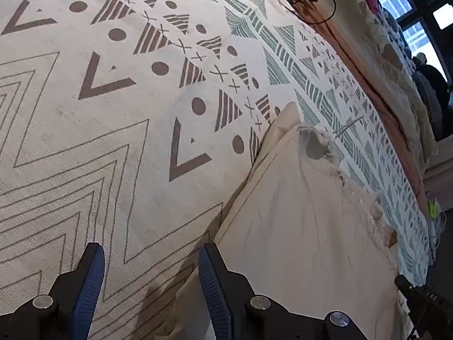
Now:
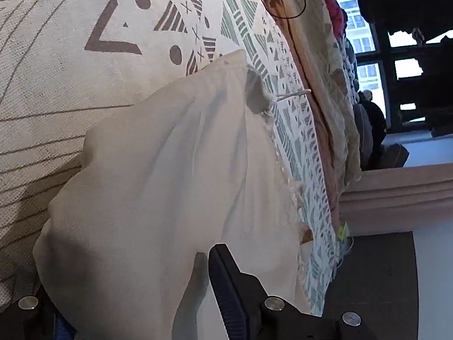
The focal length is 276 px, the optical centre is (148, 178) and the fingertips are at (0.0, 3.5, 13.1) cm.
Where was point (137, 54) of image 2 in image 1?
[208, 162]
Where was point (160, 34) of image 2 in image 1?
[221, 132]
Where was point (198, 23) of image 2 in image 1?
[248, 93]
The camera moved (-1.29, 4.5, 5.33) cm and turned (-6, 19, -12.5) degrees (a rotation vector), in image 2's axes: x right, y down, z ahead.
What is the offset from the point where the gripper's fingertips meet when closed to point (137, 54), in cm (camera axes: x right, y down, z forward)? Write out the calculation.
In image 1: (208, 162)
Lens distortion: too large to triangulate
Depth: about 15.6 cm
Right of the camera: about -0.7 cm
Down from the camera: about -7.6 cm
Offset = (right, down, depth) - fingertips = (-0.7, -7.6, 15.6) - (0.0, 3.5, 13.1) = (-0.7, -11.1, 2.5) cm
Between the fingers? no
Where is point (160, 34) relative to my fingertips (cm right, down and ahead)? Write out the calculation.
In image 1: (221, 132)
Lens distortion: too large to triangulate
Depth: about 17.7 cm
Right of the camera: about 0.9 cm
Down from the camera: about -10.3 cm
Offset = (right, down, depth) - fingertips = (0.9, -10.3, 17.7) - (0.0, 3.5, 13.1) = (0.9, -13.8, 4.6) cm
Between the fingers? no
